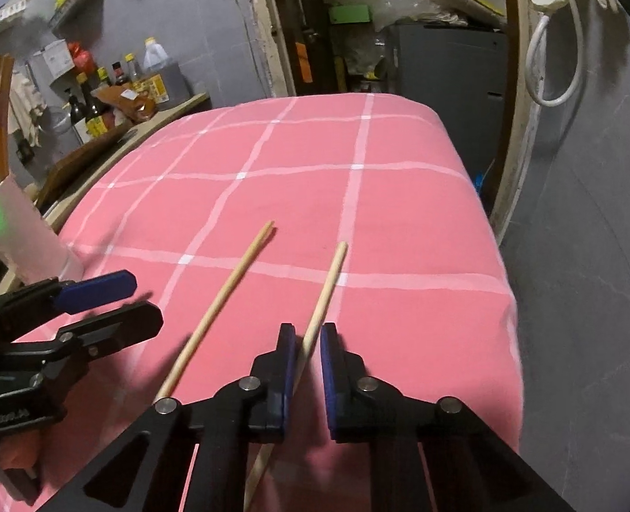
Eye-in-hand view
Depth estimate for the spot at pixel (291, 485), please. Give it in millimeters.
about 80 mm
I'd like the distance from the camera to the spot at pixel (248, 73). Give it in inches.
about 25 in
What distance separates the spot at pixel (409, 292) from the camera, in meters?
about 0.14 m
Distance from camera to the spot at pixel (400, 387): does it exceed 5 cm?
yes
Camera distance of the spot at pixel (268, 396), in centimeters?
about 8 cm
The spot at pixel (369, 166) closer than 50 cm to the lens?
yes
